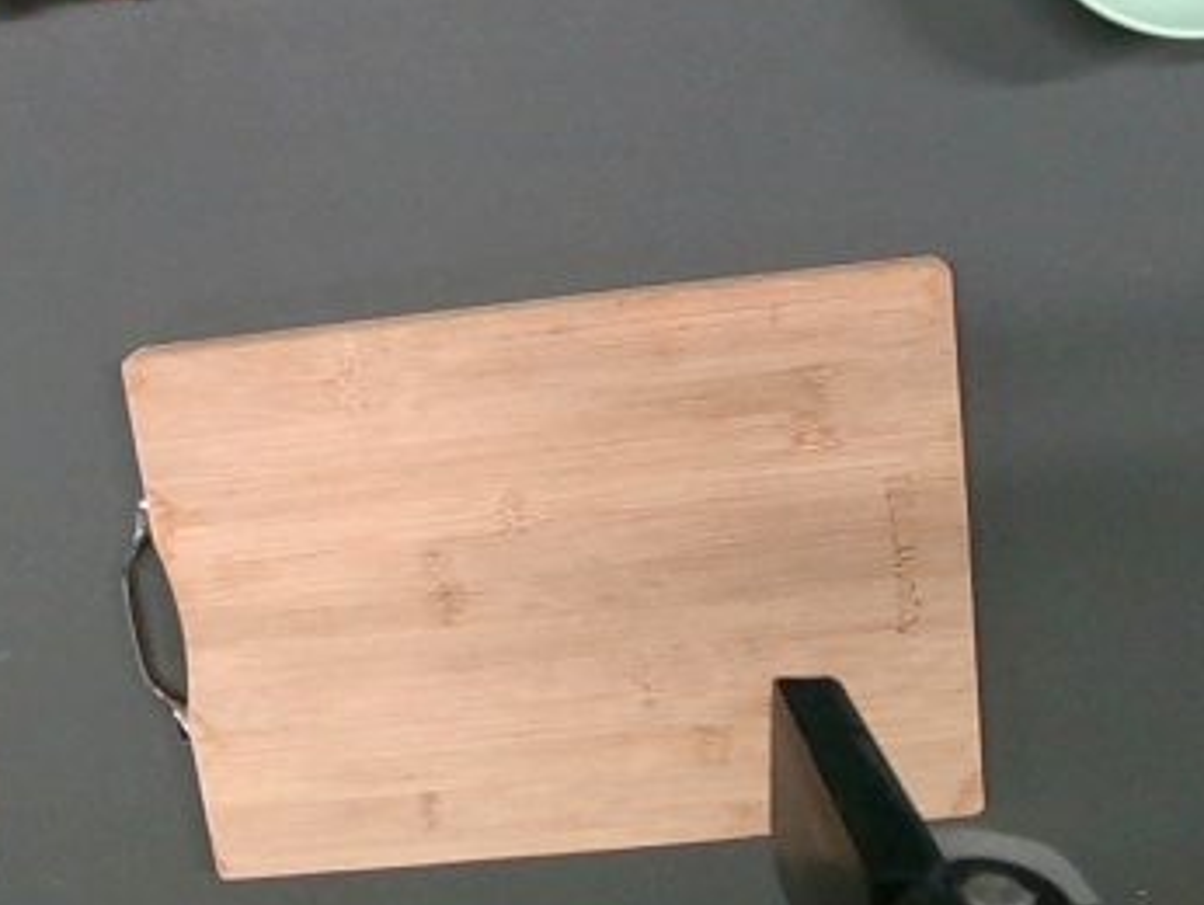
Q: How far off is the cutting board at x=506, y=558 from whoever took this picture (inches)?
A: 21.6 inches
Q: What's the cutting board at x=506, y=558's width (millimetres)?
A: 324 millimetres
